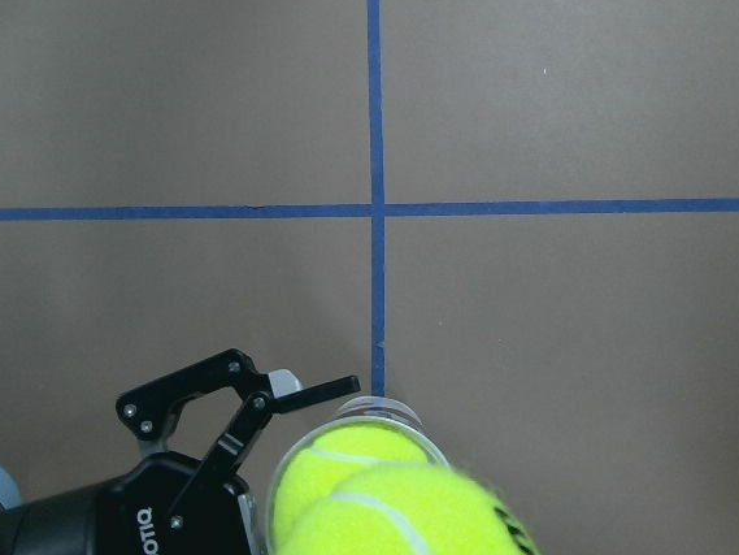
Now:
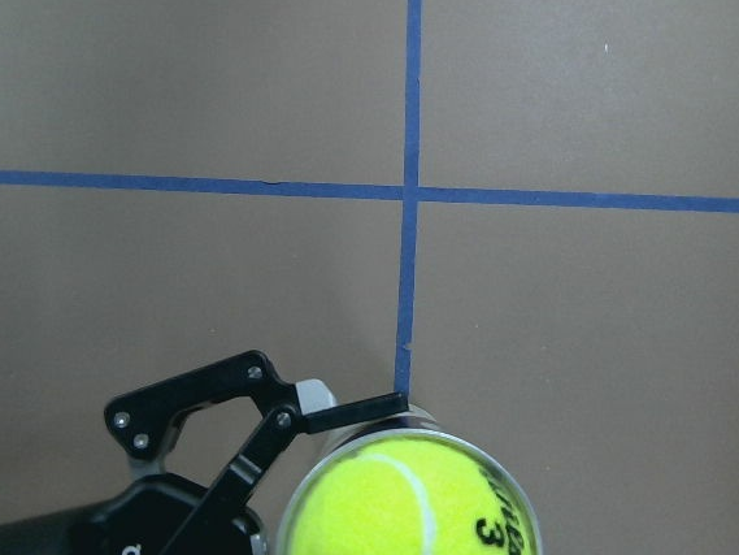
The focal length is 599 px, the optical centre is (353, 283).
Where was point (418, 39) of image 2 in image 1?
[379, 72]
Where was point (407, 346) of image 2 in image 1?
[381, 344]
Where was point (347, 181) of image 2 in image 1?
[322, 202]
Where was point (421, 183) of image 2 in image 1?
[387, 201]
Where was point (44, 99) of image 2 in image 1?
[52, 143]
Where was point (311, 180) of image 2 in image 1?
[290, 202]
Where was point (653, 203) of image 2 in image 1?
[590, 207]
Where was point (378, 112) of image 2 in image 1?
[346, 139]
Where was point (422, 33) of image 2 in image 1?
[382, 66]
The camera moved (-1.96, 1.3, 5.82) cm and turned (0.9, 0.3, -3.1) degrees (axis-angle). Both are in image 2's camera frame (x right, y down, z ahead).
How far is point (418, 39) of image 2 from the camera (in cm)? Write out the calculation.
In image 1: (379, 72)
Lens distortion: small
Corrected for the turn = (379, 72) rotated by (-0.9, -0.3, 3.1) degrees = (387, 84)
Disparity in y = 84 - 39 = 45 px
Pixels from centre = 84 - 283 = -199 px
Depth = (focal length * move down - pixels from centre * move ahead) / disparity = (599 * 1.3 - (-199) * 5.82) / 45 = (778.7 - (-1158.18)) / 45 = 1936.88 / 45 = 43.0 cm
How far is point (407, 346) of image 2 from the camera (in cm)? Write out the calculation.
In image 1: (381, 344)
Lens distortion: small
Corrected for the turn = (381, 344) rotated by (-0.9, -0.3, 3.1) degrees = (374, 355)
Disparity in x = 374 - 407 = -33 px
Pixels from centre = 374 - 353 = 21 px
Depth = (focal length * move right - pixels from centre * move ahead) / disparity = (599 * (-1.96) - 21 * 5.82) / (-33) = (-1174.04 - 122.22) / (-33) = -1296.26 / (-33) = 39.3 cm
